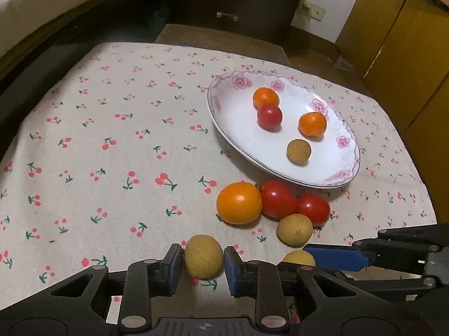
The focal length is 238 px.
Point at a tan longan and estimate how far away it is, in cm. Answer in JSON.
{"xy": [204, 260], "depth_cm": 14.9}
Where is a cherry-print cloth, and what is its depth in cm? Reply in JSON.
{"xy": [95, 161], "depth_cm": 19.7}
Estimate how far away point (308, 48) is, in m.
1.172
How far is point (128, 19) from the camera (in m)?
0.460
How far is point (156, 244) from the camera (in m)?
0.173
